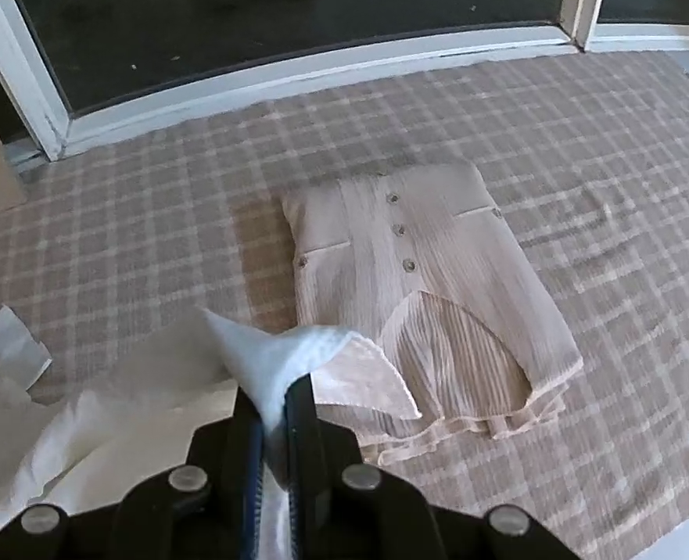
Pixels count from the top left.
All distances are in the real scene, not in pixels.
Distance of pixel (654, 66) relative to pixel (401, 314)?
approx 0.736 m

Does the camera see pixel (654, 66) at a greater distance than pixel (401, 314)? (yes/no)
yes

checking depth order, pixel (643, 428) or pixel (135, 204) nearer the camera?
Pixel (643, 428) is closer to the camera.

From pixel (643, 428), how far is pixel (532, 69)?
Just about 0.538 m.

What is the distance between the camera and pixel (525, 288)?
Pixel (525, 288) sits about 0.401 m away.

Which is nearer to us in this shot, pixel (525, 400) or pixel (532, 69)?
Pixel (525, 400) is the nearer one.

